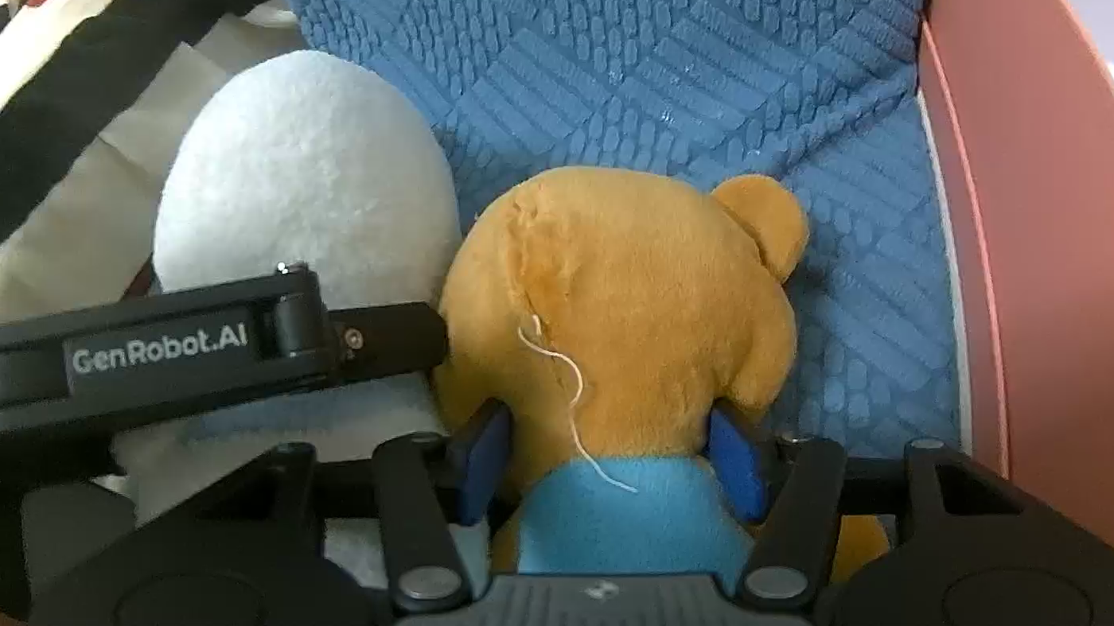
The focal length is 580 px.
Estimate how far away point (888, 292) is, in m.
0.21
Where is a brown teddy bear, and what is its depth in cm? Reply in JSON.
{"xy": [605, 301], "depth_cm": 12.5}
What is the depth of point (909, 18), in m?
0.22
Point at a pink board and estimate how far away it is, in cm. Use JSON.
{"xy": [1096, 410], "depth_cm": 9.3}
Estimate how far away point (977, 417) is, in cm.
16.1
